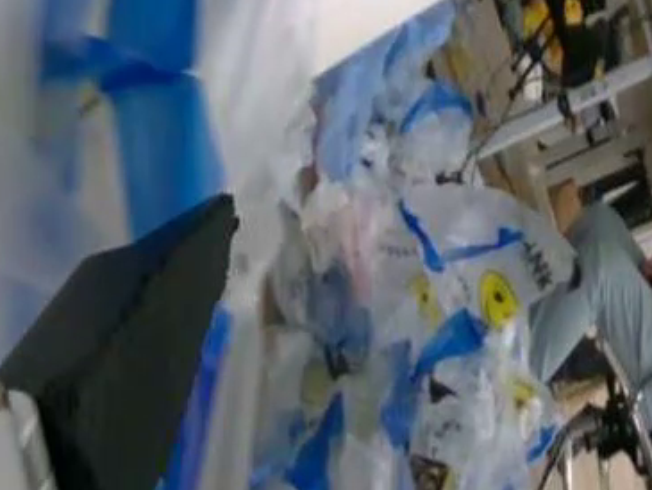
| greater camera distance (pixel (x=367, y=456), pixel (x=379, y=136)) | Pixel (x=379, y=136) |
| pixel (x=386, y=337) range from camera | 83.1 centimeters |
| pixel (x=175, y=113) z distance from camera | 18.1 centimeters |
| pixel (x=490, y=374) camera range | 84.5 centimeters |
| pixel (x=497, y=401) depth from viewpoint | 86.9 centimeters |
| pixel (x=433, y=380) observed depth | 80.1 centimeters |
